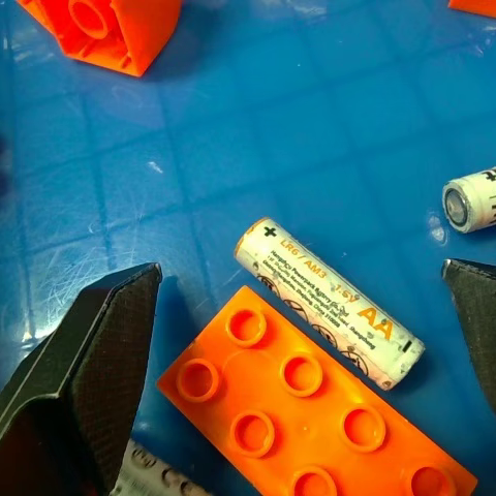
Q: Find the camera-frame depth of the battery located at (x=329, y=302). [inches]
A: 3.8
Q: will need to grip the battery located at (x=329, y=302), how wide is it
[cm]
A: 1.4
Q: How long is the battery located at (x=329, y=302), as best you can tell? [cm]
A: 4.9
